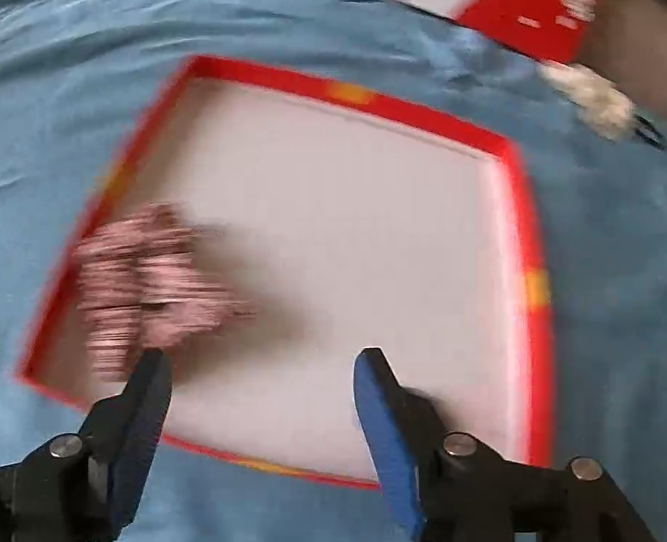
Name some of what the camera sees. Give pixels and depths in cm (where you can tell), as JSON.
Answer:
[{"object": "red plaid scrunchie", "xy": [152, 285], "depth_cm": 20.7}, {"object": "red-rimmed tray", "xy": [533, 230]}]

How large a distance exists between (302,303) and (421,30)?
37.5 cm

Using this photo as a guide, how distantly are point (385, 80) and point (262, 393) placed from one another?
0.294 m

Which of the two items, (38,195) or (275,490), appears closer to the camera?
(275,490)

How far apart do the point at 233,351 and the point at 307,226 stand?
0.094 metres

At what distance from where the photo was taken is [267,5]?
0.420 meters

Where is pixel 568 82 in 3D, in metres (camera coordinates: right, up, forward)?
(0.277, 0.205, 0.424)

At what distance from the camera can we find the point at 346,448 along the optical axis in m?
0.221

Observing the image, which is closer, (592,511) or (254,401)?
(592,511)

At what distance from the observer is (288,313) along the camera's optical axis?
0.249m

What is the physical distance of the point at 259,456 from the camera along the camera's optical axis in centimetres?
21.0

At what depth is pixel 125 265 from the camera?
211mm

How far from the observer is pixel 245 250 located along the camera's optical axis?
26.2cm

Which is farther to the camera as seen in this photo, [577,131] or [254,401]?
[577,131]

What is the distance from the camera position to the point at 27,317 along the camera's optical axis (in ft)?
0.703

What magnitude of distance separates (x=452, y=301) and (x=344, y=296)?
0.071 m

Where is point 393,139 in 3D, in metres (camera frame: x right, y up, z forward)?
(0.049, 0.102, 0.338)

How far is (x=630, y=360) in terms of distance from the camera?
29.3 centimetres
